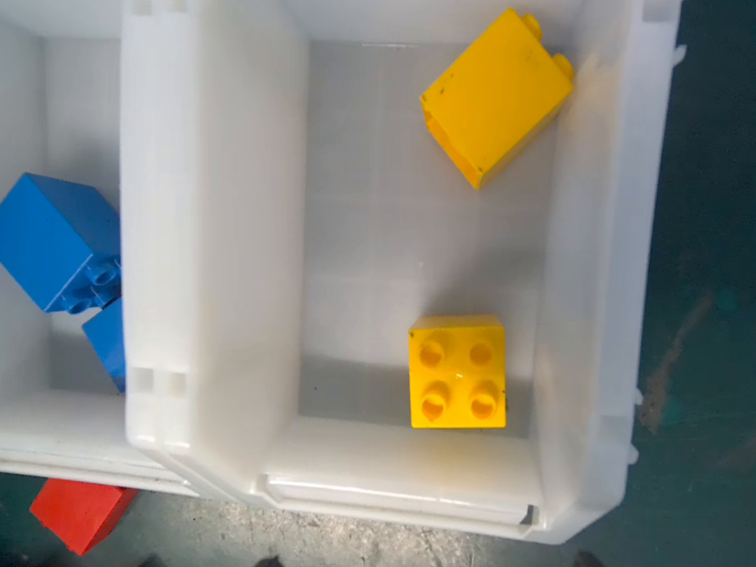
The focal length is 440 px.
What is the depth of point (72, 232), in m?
0.16
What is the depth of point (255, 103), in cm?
13.6
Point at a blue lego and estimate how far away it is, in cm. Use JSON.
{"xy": [50, 233], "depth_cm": 16.5}
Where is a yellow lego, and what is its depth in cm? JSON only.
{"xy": [498, 95], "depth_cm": 14.3}
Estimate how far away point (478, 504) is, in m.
0.15
